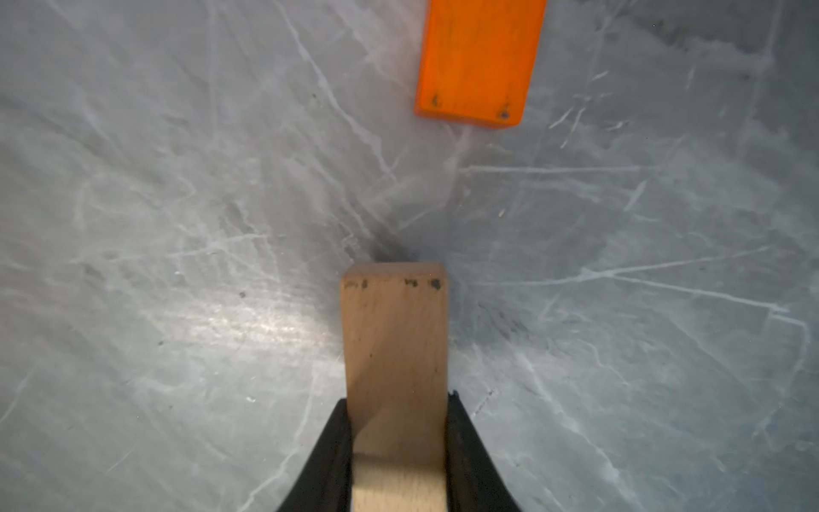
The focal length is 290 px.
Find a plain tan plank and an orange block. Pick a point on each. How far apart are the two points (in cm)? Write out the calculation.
Plain tan plank: pixel (393, 295), depth ≈ 7.8 cm
Orange block: pixel (482, 36), depth ≈ 7.3 cm
Offset across the image ≈ 6.6 cm
Depth offset = 7.8 - 7.3 = 0.5 cm
Total distance = sqrt(offset across the image^2 + depth offset^2) = sqrt(6.6^2 + 0.5^2) = 6.6 cm
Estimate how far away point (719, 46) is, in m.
0.092
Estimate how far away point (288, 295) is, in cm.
10.3
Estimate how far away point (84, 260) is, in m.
0.094
